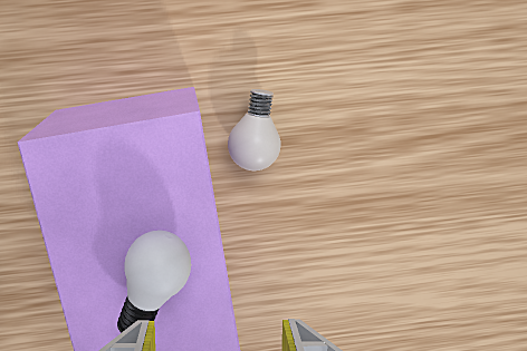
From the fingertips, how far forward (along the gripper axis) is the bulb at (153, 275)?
4.5 cm

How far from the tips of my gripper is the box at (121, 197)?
8.0 cm

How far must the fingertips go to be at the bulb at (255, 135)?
11.3 cm

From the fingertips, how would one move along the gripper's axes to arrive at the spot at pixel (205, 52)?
left by 0.5 cm, up by 7.1 cm, forward by 12.7 cm

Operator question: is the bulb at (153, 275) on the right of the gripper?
no

